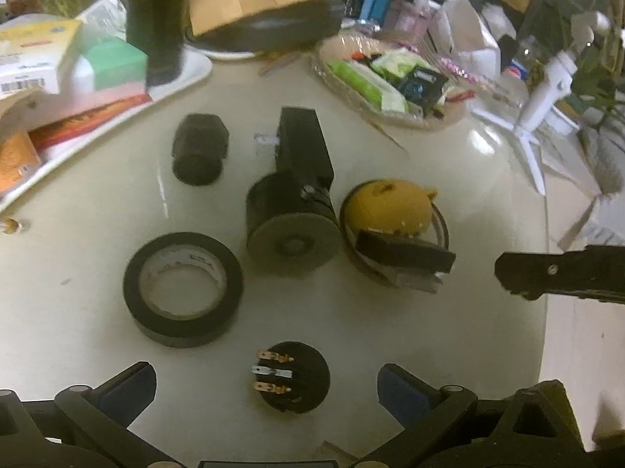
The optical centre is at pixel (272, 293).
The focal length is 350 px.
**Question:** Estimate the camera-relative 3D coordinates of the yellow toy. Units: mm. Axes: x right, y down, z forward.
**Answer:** [82, -52, 221]

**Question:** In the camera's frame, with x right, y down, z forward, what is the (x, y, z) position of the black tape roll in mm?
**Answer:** [-54, 3, 223]

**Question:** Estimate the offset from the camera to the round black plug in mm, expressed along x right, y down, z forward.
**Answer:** [15, 51, 181]

